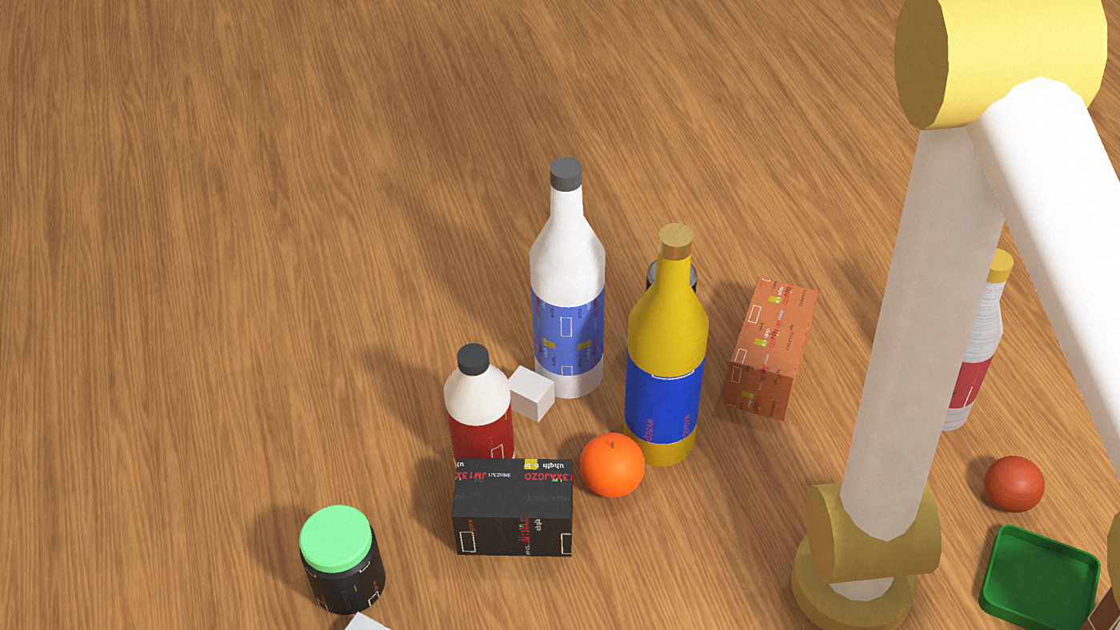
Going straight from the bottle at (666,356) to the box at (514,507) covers 20 cm.
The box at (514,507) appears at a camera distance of 107 cm.
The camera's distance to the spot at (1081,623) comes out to 106 cm.
